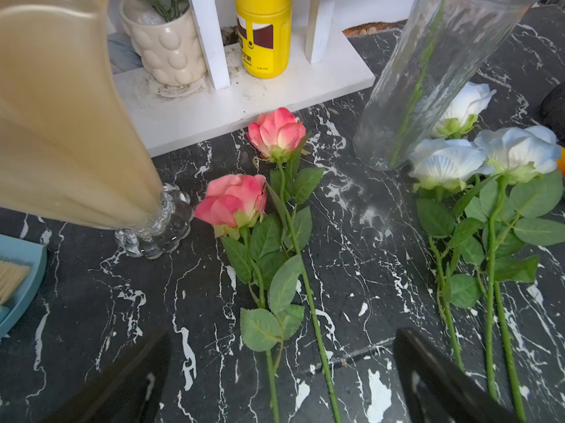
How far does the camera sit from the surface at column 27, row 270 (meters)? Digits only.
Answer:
0.260
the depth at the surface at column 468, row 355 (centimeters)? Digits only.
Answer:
24.6
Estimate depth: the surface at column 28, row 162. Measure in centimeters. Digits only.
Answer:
11.2
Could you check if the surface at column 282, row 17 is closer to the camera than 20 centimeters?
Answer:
No.
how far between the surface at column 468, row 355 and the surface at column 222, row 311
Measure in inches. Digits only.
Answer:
10.2
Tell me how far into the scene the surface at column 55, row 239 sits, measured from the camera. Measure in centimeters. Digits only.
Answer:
28.1
